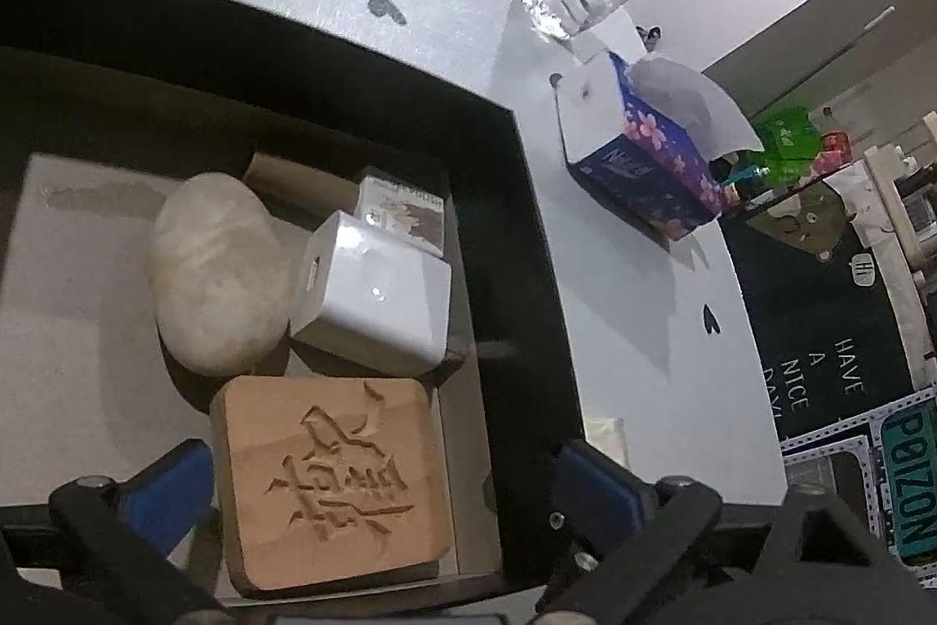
One statement says the pale stone is right of the image centre; another says it is left. Which should be rejected, the first or the second?
Answer:
the first
Would you be wrong to say the pale stone is in neither the centre nor the left of the picture?
Answer:
yes
Cropping in from just one edge, from which edge, bottom or top, would the carved wooden block at <335, 479> survive longer than the pale stone?
Answer:
top
Reading the image line by line, starting at the top like a page of text, which of the carved wooden block at <335, 479> or the white charger cube at <375, 304> comes earlier?
Answer:
the white charger cube
